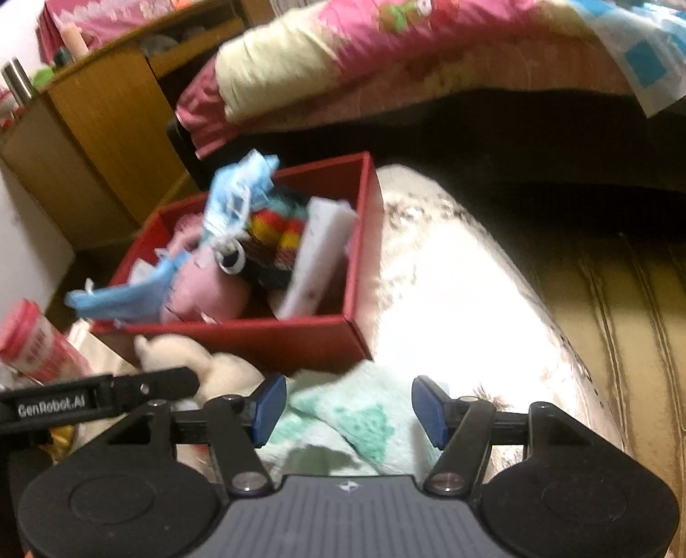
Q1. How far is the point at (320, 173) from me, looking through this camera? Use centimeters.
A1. 32.0 cm

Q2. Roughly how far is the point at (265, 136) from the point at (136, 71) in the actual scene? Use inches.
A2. 24.9 in

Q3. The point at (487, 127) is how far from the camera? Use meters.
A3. 0.405 m

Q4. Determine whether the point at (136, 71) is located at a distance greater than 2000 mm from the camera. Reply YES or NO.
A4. NO

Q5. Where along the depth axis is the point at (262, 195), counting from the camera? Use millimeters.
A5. 255 mm

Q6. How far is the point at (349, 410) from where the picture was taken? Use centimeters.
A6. 18.0 cm

